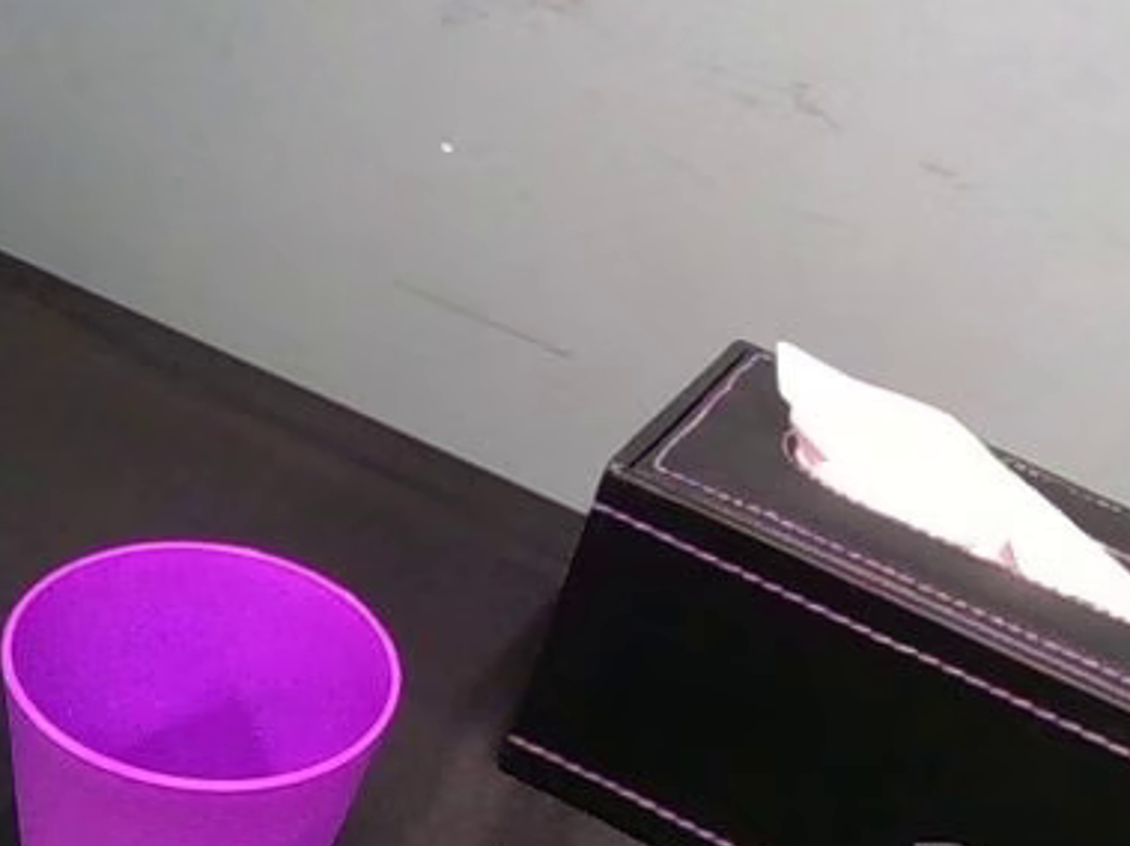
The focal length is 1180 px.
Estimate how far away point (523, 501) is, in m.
0.441
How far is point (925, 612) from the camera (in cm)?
25.6
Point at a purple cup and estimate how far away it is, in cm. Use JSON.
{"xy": [204, 689], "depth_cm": 23.3}
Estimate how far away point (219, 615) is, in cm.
22.6
